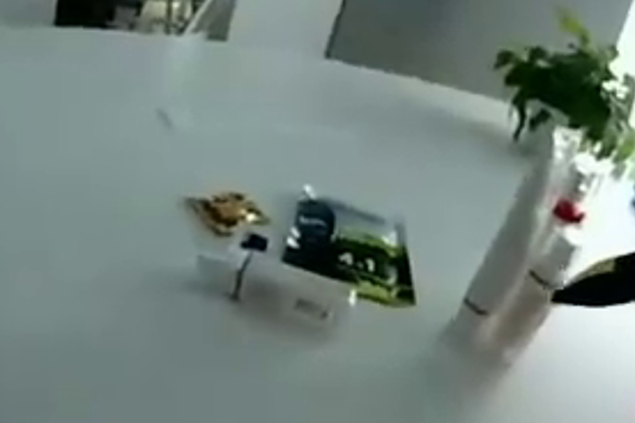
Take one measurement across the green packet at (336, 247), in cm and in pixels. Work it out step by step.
Actual size ≈ 12.2 cm
Edges: (288, 232), (411, 271)
Apparent size = √((411 − 288)² + (271 − 232)²) = 129 px
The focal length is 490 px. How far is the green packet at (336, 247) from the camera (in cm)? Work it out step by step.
Depth = focal length × actual size / apparent size = 490 × 12.2 / 129 = 46.3 cm
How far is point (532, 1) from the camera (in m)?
2.499
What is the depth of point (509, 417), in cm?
31.9
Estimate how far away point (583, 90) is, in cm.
94.2
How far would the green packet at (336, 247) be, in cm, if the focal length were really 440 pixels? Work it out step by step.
Depth = focal length × actual size / apparent size = 440 × 12.2 / 129 = 41.6 cm
